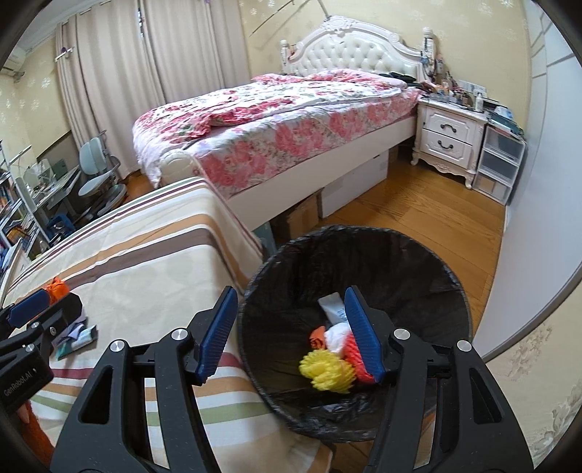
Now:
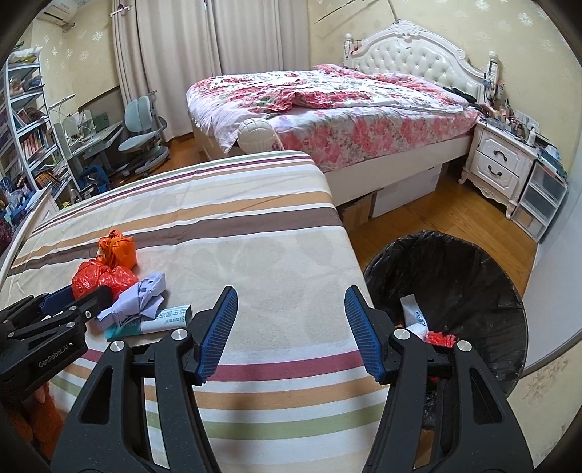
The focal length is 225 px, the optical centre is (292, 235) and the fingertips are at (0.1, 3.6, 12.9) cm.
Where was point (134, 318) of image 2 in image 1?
[66, 339]
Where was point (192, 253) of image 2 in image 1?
[102, 286]
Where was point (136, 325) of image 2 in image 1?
[69, 344]
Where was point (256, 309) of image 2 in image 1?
[132, 323]
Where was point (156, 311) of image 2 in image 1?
[78, 333]
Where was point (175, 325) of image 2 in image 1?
[87, 341]
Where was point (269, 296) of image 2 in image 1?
[141, 313]
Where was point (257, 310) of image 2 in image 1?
[132, 324]
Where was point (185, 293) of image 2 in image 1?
[96, 317]
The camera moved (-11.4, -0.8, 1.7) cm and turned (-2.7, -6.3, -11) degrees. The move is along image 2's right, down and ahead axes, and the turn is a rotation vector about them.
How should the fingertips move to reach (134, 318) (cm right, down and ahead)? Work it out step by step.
Match in image 1: (66, 339)
Lens distortion: too large to triangulate
Estimated depth ≈ 13.0 cm
Right of the camera ≈ -11.9 cm
Down from the camera ≈ 6.3 cm
Offset = (right, down, depth) − fingertips = (-11.9, 6.3, 13.0) − (0.1, 3.6, 12.9) = (-12.0, 2.7, 0.1) cm
Between the fingers? no
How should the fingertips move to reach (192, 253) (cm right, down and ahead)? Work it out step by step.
Match in image 1: (102, 286)
Lens distortion: too large to triangulate
Estimated depth ≈ 19.8 cm
Right of the camera ≈ -9.4 cm
Down from the camera ≈ 1.7 cm
Offset = (right, down, depth) − fingertips = (-9.4, 1.7, 19.8) − (0.1, 3.6, 12.9) = (-9.5, -1.9, 6.9) cm
Between the fingers? no
